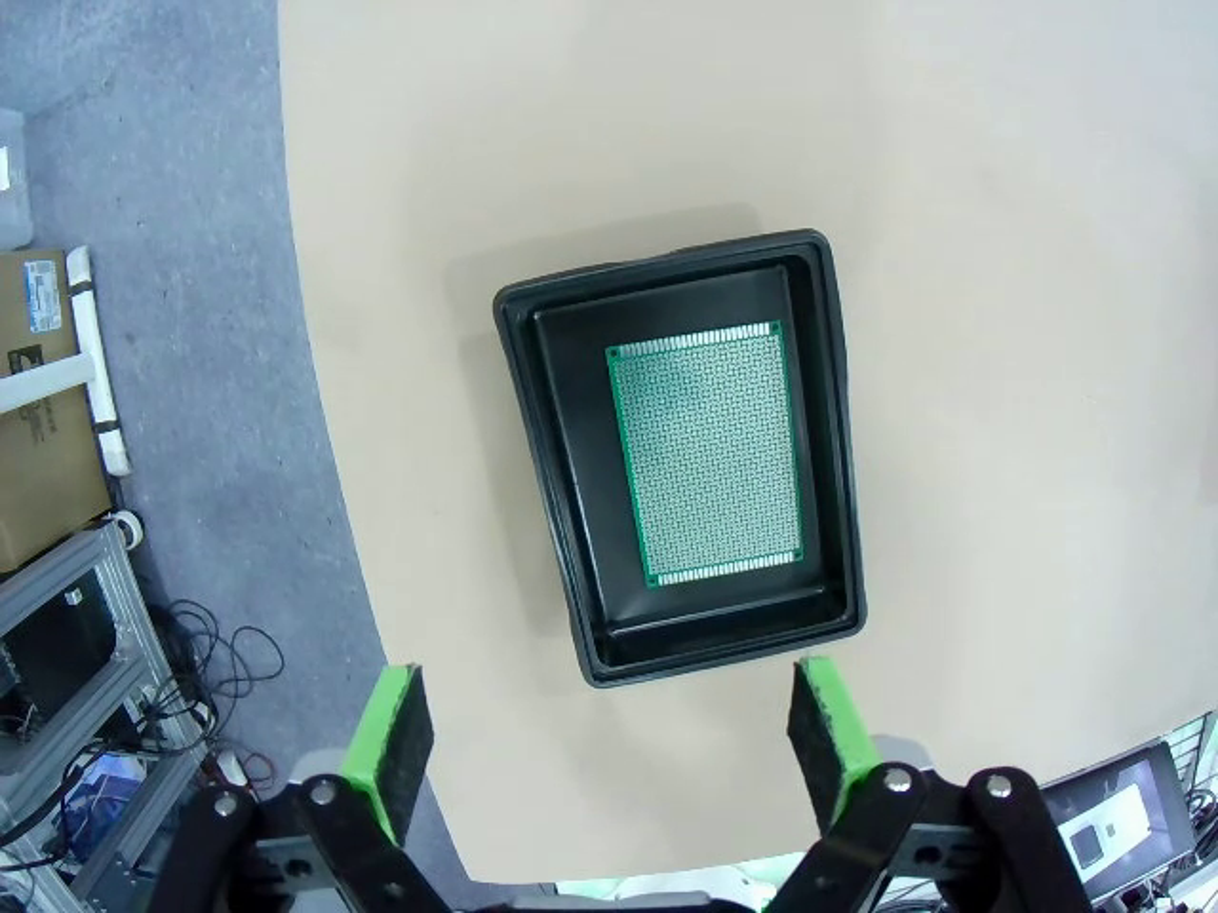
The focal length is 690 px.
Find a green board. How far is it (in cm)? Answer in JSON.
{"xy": [699, 398], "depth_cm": 30.4}
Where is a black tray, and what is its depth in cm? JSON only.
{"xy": [636, 628], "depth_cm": 33.6}
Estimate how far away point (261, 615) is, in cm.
129.6
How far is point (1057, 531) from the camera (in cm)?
33.3
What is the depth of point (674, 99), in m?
0.27
